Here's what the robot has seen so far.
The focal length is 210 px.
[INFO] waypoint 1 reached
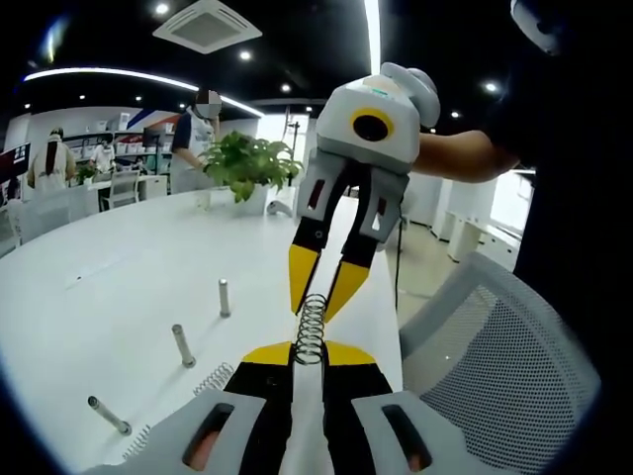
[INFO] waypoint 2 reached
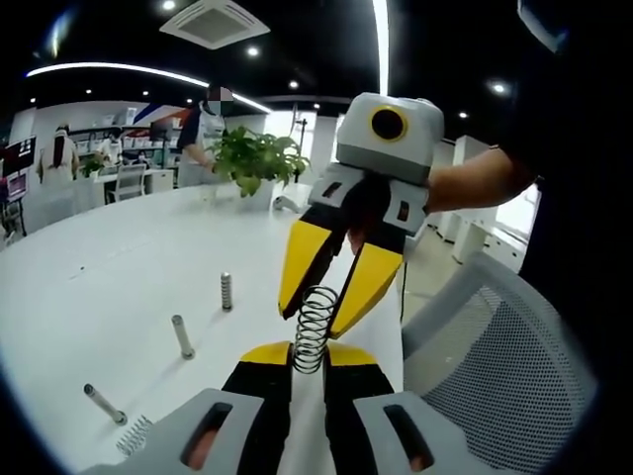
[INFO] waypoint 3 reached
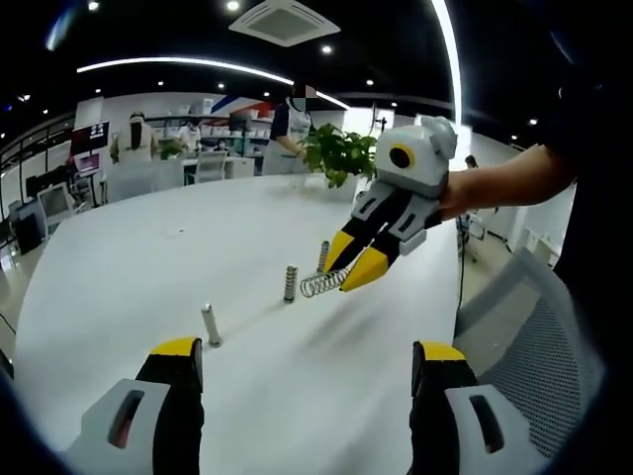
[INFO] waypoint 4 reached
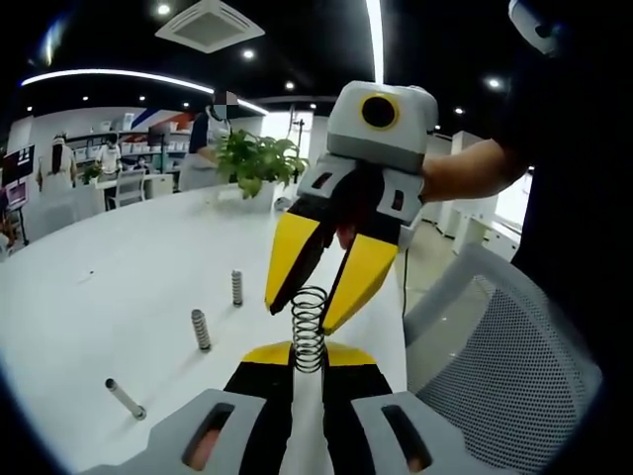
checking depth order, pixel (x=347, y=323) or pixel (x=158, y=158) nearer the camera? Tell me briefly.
Pixel (x=347, y=323) is nearer the lens.
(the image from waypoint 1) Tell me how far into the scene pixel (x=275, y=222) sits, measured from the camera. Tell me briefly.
Somewhere near 0.74 meters.
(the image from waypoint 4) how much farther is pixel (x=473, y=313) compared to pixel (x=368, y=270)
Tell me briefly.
Around 0.13 meters deeper.
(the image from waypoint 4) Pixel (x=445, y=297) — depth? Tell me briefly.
Depth: 0.26 meters.
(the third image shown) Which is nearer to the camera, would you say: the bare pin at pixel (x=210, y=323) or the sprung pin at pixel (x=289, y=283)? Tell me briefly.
The bare pin, by the look of it.
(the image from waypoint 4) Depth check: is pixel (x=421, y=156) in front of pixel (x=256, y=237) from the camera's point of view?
Yes
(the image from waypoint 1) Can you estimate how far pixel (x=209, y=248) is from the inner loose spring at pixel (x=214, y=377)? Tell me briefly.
Roughly 0.35 meters in a straight line.
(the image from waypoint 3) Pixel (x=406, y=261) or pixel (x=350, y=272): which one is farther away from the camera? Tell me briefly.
Pixel (x=406, y=261) lies farther out.
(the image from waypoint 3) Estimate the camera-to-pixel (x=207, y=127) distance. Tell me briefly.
3.72 meters, roughly.
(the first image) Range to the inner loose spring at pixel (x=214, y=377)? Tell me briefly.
0.17 meters, roughly.
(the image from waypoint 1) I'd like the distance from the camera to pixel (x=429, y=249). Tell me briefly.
Around 3.59 meters.
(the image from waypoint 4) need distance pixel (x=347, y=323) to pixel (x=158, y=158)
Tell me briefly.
Just about 4.17 meters.
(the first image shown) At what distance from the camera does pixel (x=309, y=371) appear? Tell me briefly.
Close to 0.20 meters.
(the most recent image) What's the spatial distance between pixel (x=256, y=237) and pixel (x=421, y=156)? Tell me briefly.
About 0.49 meters.
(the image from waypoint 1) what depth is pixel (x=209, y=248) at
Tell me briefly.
It's about 0.46 meters away.
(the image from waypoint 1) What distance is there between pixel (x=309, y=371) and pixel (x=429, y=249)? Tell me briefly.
It's about 4.07 meters.
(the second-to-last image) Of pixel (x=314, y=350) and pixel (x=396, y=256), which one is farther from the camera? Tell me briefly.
It's pixel (x=314, y=350).
